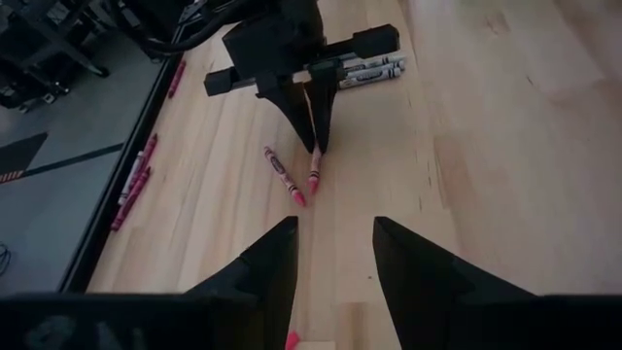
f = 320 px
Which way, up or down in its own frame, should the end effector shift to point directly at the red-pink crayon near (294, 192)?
The gripper should go down.
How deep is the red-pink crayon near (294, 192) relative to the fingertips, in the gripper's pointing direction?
About 18.2 centimeters, forward only.
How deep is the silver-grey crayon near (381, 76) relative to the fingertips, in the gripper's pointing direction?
About 25.9 centimeters, forward only.
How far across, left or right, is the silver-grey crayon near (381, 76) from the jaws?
6.3 centimeters right, approximately.
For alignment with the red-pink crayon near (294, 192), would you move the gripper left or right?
Looks like left.
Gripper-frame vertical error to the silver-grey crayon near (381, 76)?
Approximately 4.3 centimeters up.
